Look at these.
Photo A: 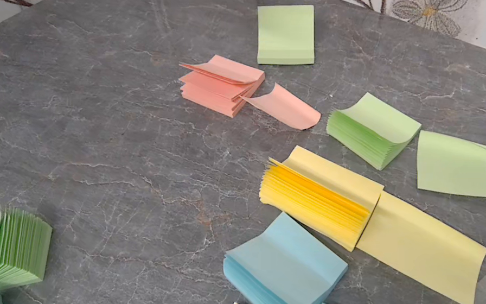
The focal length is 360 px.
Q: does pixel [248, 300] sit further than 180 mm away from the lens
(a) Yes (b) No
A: a
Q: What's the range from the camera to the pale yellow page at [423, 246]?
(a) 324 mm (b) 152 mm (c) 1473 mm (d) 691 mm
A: a
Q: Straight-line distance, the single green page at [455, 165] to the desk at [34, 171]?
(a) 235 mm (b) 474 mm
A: b
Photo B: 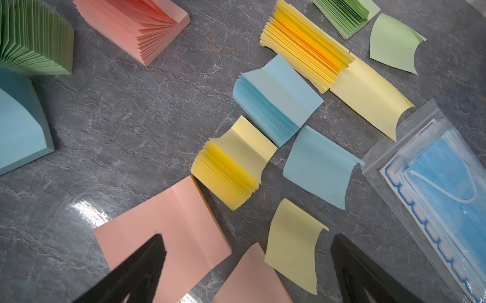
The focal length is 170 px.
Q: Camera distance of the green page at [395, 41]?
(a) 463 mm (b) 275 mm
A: b
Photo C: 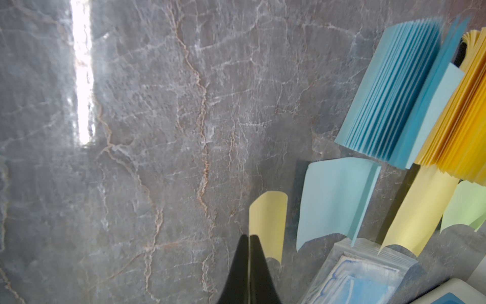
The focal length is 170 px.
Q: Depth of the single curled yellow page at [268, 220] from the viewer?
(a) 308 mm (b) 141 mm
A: b
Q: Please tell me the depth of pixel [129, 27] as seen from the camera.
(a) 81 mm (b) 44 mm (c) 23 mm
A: a
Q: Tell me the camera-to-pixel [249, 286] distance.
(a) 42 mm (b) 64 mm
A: b
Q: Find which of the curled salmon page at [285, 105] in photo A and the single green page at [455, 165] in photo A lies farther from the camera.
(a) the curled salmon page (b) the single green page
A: a
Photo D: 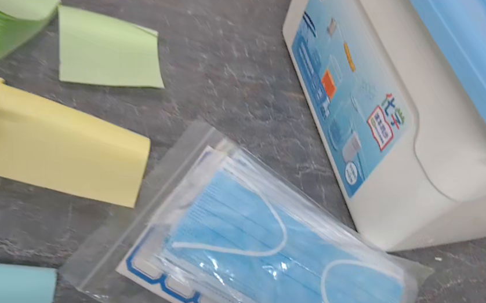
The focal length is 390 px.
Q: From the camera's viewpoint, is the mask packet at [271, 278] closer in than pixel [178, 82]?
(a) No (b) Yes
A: b
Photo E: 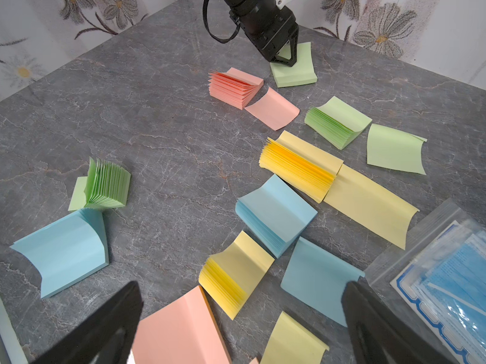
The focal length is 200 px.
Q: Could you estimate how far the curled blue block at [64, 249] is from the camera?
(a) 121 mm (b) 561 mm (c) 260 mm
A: c
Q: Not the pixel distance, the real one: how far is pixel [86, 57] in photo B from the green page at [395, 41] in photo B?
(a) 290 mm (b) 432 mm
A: b
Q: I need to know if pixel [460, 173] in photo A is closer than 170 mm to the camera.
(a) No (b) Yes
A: a
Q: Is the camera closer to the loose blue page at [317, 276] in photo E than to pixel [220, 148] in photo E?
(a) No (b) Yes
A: b
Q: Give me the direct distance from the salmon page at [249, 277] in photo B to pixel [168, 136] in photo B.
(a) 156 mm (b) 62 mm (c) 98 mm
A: a
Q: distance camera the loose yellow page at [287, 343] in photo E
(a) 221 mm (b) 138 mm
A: a
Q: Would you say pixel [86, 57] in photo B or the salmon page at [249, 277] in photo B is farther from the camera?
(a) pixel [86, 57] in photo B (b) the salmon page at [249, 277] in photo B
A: a
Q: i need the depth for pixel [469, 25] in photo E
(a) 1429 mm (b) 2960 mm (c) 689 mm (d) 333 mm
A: d
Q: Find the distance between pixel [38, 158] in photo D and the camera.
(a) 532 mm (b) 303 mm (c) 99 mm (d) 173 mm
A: b
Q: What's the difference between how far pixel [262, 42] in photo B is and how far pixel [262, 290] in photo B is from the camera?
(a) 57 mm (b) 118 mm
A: a
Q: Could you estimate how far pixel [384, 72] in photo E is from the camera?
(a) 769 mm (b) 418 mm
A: b
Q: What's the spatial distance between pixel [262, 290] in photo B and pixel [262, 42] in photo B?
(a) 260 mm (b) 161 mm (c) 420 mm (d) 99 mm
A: a
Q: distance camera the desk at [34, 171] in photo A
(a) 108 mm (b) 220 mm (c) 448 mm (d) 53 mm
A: c
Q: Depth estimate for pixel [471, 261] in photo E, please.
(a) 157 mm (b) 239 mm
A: b
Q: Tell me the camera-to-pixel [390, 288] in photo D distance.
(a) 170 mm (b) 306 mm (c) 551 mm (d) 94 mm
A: b
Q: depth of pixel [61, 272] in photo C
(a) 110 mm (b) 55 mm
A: a
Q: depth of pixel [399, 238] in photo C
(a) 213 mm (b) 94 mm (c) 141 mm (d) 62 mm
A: a
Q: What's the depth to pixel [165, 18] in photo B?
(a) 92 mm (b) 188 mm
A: b
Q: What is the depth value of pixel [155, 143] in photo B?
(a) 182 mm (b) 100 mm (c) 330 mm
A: a
